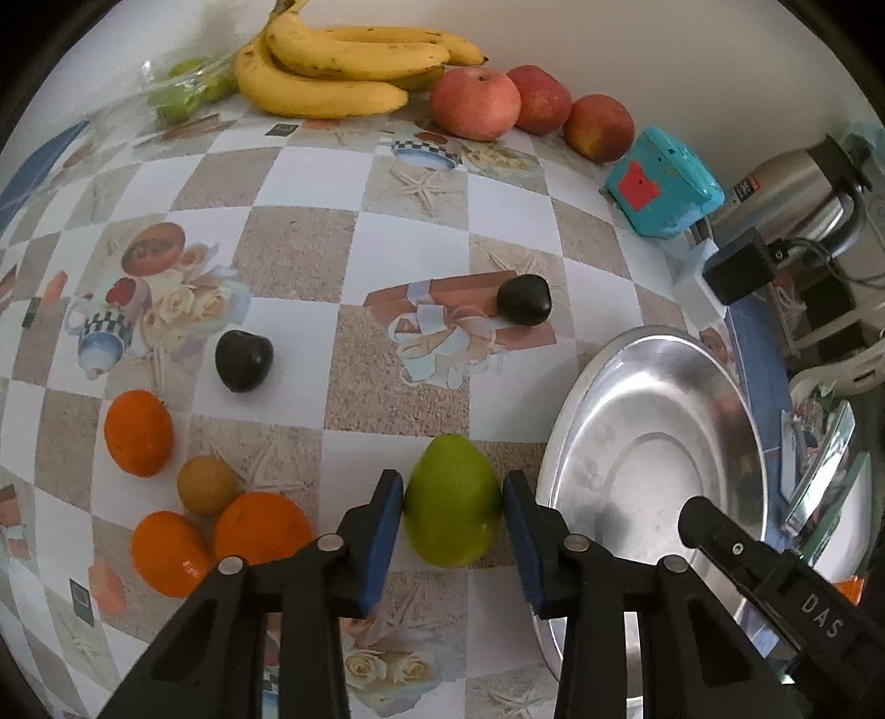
[request] If a box is put right beside the orange at <188, 562> on its left-hand side in the picture, is it horizontally closer to the green fruit at <453, 493> than the orange at <188, 562> is?
[reply] no
[request] Starting at the orange at <188, 562> in the picture, which direction, right or left, leads horizontally to the dark fruit at <524, 298>?
[reply] right
